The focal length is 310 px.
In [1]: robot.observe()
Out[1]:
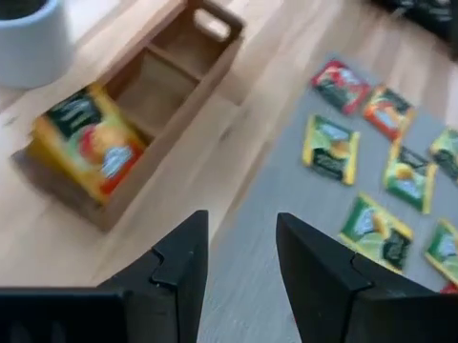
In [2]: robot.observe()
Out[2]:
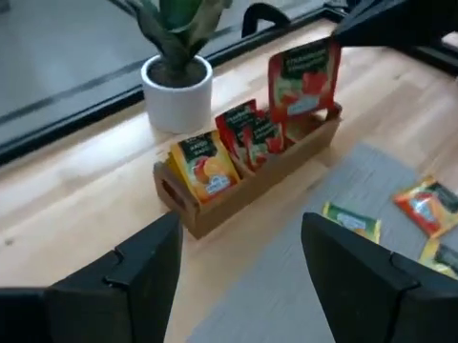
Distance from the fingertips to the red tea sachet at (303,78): 7.1 inches.
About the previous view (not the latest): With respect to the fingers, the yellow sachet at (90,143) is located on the left.
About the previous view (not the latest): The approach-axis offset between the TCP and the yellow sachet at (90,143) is 5.1 inches.
